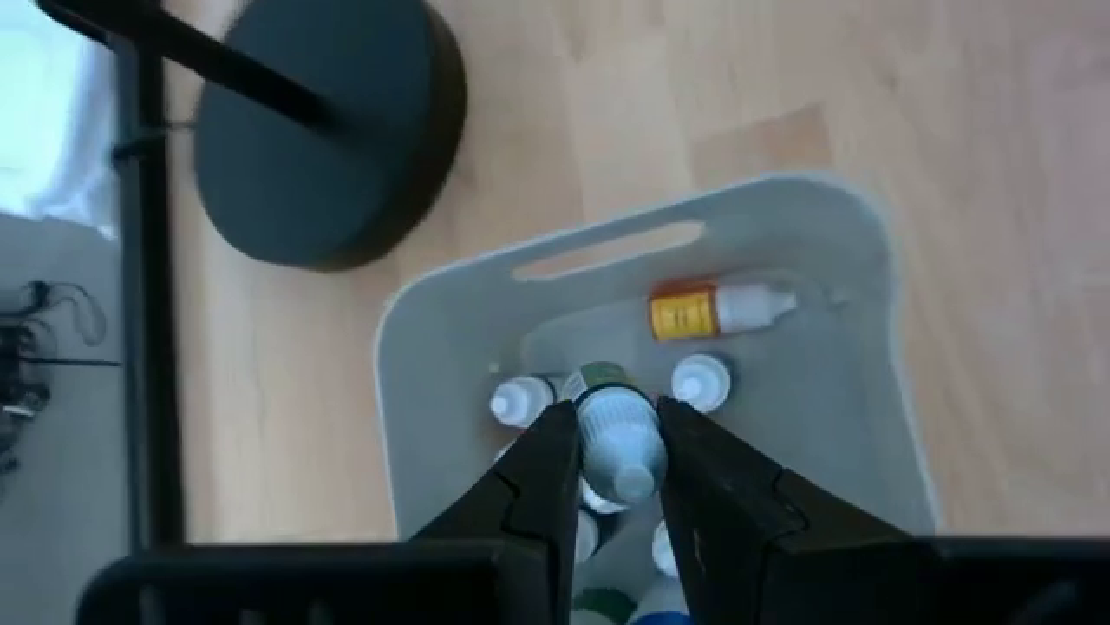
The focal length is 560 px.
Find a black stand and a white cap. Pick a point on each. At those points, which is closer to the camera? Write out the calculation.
Black stand: at (333, 106), depth ≈ 24.6 cm
White cap: at (699, 379), depth ≈ 17.6 cm
Comparison: 17.6 < 24.6
Closer: white cap
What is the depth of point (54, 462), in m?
1.66
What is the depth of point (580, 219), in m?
0.23
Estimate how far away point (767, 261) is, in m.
0.18
